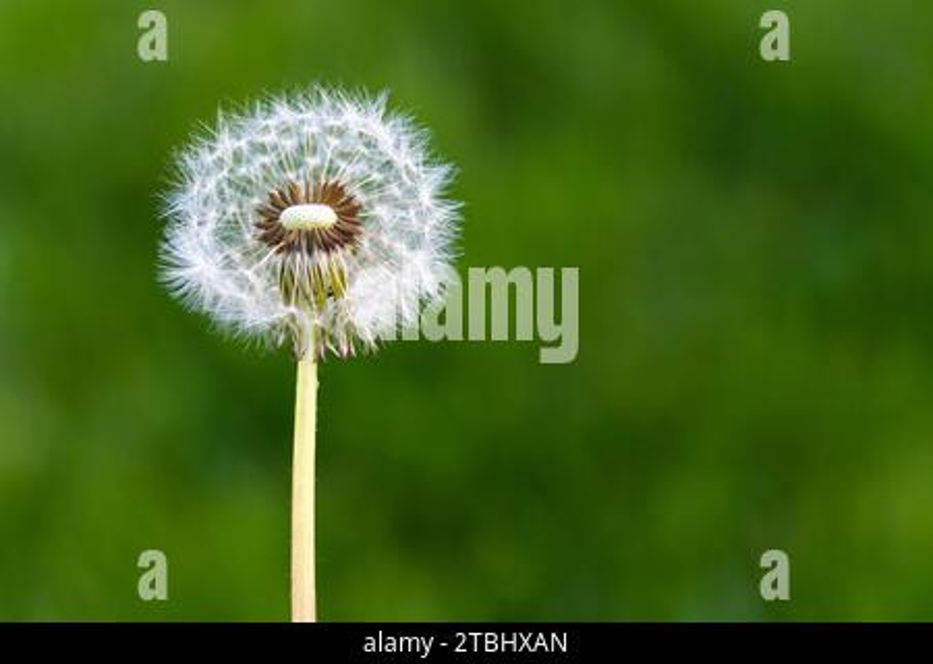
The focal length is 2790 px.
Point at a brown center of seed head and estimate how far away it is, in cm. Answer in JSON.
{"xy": [312, 241], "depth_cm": 46.0}
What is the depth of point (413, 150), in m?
0.532
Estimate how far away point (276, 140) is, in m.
0.513
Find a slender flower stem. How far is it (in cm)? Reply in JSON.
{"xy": [303, 492], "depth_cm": 40.8}
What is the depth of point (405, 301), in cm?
48.7
